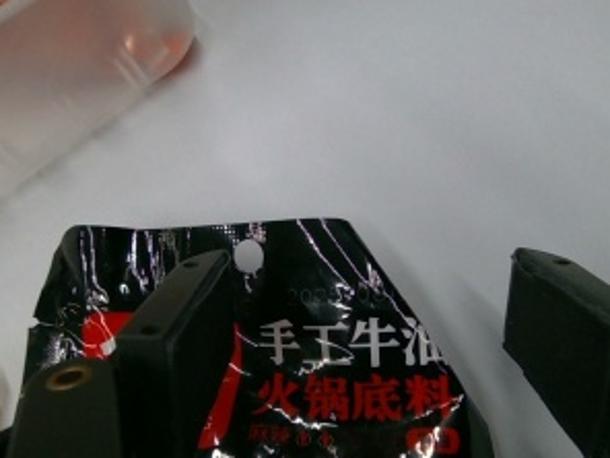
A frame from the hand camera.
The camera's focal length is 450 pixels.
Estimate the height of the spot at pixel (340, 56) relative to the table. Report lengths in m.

0.000 meters

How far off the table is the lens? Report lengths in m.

0.118 meters

